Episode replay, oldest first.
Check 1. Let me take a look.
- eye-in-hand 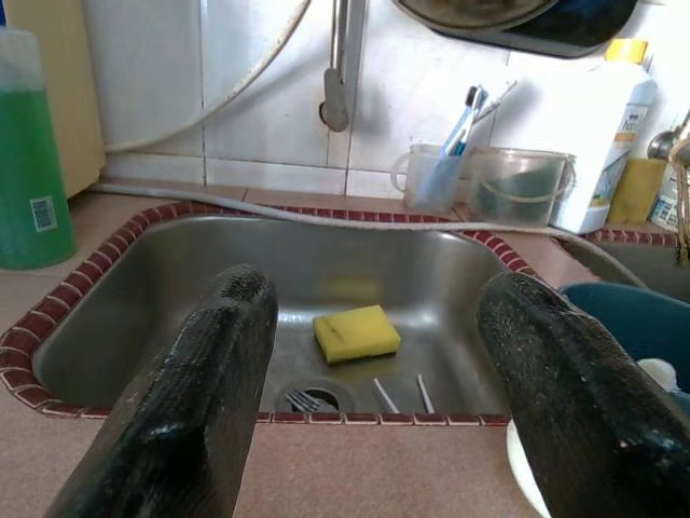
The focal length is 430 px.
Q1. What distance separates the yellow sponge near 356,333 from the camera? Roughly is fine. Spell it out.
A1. fifty-four centimetres

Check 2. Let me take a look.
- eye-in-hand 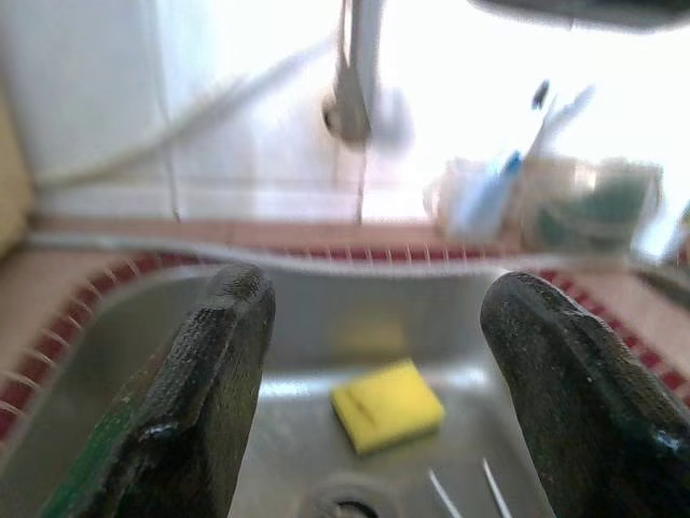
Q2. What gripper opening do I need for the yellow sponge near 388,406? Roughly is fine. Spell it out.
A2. ten centimetres

